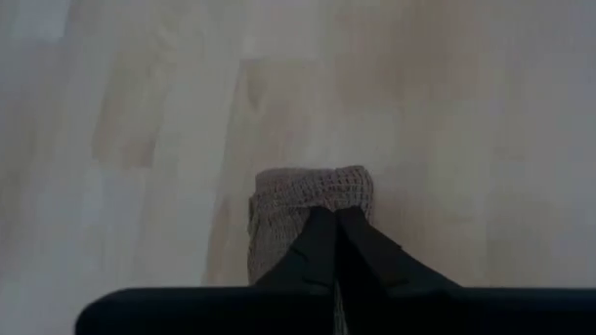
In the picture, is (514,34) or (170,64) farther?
(170,64)

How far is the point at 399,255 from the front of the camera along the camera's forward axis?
0.07 m

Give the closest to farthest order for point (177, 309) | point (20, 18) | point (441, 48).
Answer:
point (177, 309)
point (441, 48)
point (20, 18)

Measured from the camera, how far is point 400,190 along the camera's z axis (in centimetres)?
14.3

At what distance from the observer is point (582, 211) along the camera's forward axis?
12.5 centimetres

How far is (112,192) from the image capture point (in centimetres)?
18.0

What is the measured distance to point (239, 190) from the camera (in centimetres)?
16.2

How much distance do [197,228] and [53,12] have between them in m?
0.18

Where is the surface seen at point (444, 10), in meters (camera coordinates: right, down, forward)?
(0.071, -0.076, 0.150)

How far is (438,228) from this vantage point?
137 mm

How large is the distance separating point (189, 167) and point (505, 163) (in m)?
0.15

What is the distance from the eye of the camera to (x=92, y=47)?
199mm

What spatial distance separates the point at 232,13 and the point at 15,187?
171 millimetres

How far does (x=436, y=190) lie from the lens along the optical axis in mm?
140

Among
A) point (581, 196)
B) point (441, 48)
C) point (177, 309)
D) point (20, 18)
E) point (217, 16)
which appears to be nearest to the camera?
point (177, 309)

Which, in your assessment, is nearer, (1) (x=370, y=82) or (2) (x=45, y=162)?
(1) (x=370, y=82)

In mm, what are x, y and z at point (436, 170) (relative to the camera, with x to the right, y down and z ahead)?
(62, 1, 141)

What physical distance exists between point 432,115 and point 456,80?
0.066 ft

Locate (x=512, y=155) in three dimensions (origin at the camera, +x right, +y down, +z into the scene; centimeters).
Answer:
(9.3, -0.5, 13.4)

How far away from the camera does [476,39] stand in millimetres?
145

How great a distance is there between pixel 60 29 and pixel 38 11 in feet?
0.08

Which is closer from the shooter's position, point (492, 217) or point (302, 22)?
point (492, 217)

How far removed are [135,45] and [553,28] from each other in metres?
0.22
